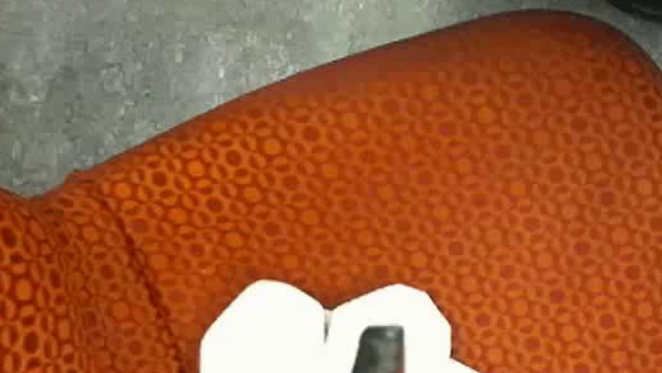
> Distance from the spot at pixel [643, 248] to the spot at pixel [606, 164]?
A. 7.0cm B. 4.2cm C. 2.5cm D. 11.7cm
A
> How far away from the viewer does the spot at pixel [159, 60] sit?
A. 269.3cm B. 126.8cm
B
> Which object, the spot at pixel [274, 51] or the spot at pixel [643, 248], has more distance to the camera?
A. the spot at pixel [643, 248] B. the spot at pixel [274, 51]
B
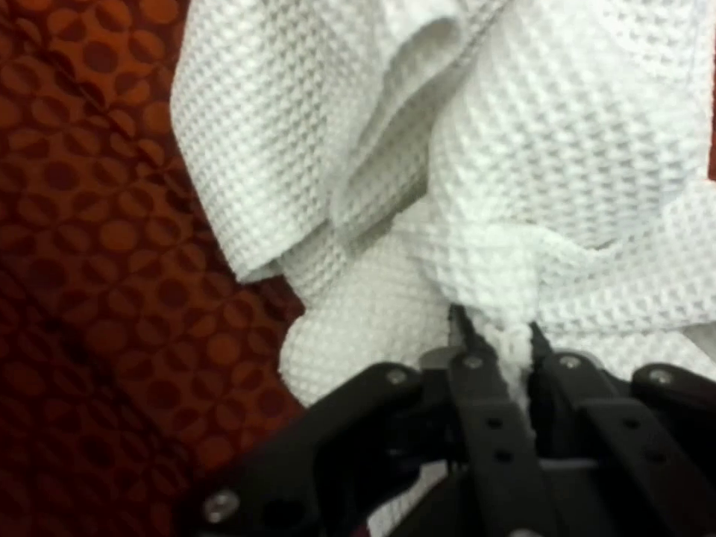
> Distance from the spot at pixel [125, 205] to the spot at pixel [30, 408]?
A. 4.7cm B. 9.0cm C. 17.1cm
B
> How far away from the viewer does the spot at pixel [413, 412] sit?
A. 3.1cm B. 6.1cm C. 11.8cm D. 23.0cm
C
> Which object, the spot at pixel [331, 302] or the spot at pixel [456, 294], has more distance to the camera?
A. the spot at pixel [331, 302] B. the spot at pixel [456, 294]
A
